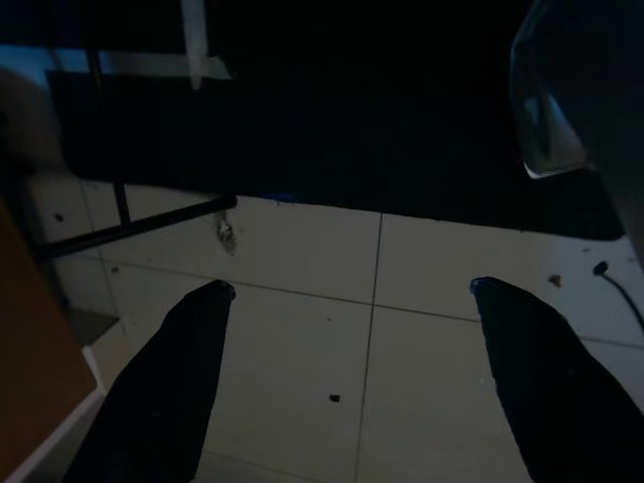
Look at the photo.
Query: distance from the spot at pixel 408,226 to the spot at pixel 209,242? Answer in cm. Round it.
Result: 37 centimeters
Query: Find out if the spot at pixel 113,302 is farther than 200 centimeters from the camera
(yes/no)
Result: no
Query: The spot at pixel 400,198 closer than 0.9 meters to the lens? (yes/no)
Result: yes
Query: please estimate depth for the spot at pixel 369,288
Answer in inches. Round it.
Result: 29 inches
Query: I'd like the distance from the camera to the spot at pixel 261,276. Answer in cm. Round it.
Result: 78 centimeters
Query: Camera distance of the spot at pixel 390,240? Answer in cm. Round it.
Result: 67 centimeters
